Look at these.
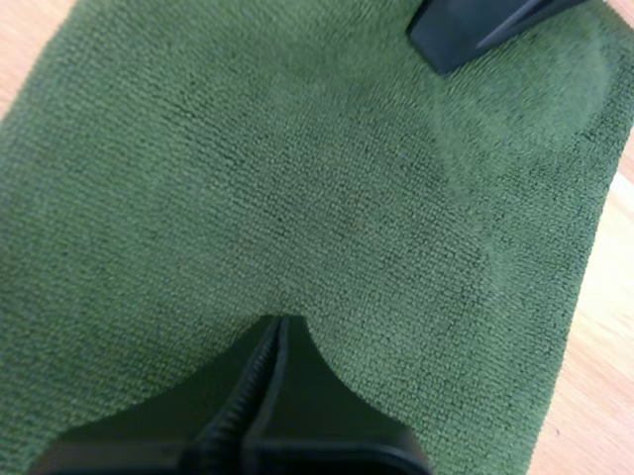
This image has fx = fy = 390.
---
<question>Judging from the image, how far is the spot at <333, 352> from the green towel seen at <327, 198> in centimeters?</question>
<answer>About 4.7 centimeters</answer>
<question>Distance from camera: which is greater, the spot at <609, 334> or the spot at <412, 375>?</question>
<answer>The spot at <609, 334></answer>
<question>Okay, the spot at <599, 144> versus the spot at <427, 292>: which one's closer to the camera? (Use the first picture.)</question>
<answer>The spot at <427, 292></answer>
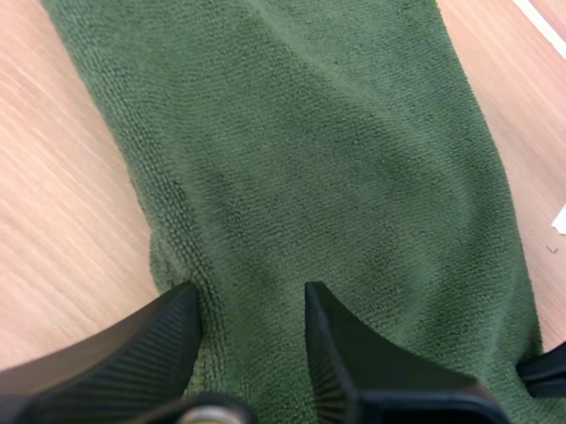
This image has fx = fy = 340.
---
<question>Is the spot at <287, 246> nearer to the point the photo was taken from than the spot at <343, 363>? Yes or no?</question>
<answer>No</answer>
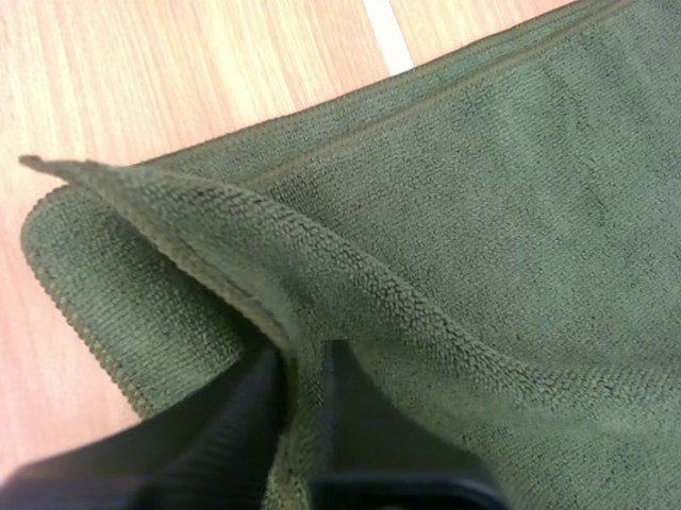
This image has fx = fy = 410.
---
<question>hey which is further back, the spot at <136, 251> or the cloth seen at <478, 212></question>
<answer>The cloth seen at <478, 212></answer>
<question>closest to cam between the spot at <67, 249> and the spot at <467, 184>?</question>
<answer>The spot at <67, 249></answer>
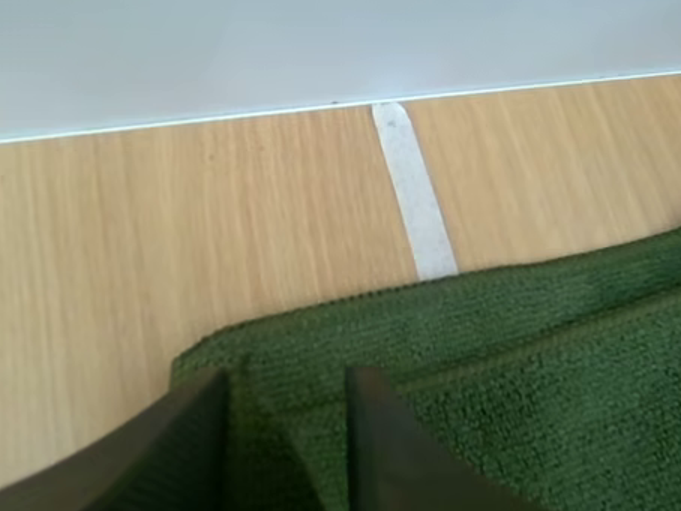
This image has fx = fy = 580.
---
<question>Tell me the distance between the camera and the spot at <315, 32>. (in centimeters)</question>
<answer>About 14.2 centimeters</answer>
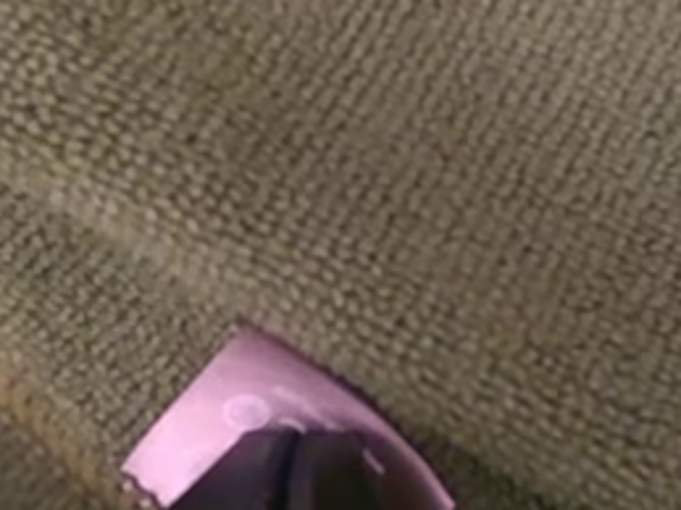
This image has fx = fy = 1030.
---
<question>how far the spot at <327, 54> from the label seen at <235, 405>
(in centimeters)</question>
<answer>About 5.6 centimeters</answer>
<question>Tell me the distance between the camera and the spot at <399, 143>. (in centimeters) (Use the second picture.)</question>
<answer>About 15.6 centimeters</answer>
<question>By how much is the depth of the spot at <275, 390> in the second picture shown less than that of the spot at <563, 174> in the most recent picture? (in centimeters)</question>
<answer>3.2 centimeters</answer>
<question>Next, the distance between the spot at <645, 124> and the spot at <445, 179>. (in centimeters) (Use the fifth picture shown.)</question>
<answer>About 3.3 centimeters</answer>
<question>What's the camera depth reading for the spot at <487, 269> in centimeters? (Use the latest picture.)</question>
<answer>About 15.6 centimeters</answer>
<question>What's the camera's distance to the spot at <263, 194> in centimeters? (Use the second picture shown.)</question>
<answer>About 13.9 centimeters</answer>
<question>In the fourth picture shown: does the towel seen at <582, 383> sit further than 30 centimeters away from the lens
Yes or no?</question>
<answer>No</answer>
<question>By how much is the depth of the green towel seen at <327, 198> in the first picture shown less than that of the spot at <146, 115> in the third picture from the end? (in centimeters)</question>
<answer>3.6 centimeters</answer>
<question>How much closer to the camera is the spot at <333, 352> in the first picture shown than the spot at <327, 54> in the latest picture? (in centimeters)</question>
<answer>4.5 centimeters</answer>
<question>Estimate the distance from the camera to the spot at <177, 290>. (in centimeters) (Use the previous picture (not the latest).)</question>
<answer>About 15.3 centimeters</answer>
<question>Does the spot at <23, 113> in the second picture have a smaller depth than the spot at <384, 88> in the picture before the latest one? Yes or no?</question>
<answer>Yes</answer>
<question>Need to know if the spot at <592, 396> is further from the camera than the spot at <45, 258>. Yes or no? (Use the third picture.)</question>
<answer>Yes</answer>
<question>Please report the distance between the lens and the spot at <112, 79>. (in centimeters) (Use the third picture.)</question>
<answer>About 15.5 centimeters</answer>
